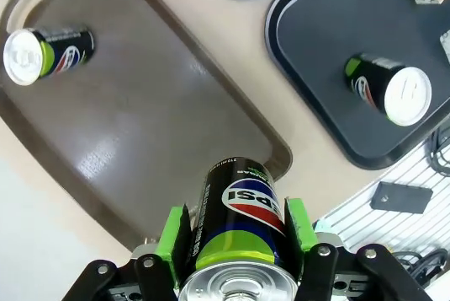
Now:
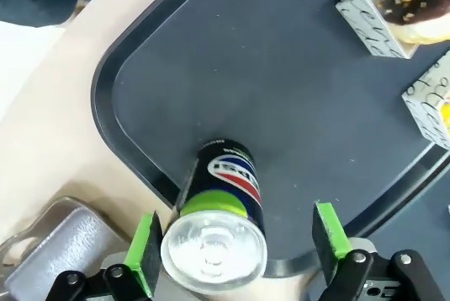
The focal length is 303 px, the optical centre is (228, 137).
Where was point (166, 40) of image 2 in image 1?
out of view
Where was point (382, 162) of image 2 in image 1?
out of view
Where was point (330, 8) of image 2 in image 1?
out of view
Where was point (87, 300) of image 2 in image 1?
on the gripper
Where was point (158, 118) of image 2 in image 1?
out of view
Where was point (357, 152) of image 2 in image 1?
out of view
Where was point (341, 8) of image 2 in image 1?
out of view
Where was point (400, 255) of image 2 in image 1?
on the gripper
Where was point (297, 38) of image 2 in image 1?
out of view
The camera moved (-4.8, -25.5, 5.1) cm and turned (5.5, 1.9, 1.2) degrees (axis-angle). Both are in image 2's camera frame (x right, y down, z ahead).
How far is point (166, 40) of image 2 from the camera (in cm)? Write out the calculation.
Match in image 1: out of view, so can't triangulate
Depth by eye ≈ 21.6 cm
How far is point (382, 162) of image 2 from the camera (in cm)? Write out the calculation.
Match in image 1: out of view, so can't triangulate
Depth by eye ≈ 24.8 cm
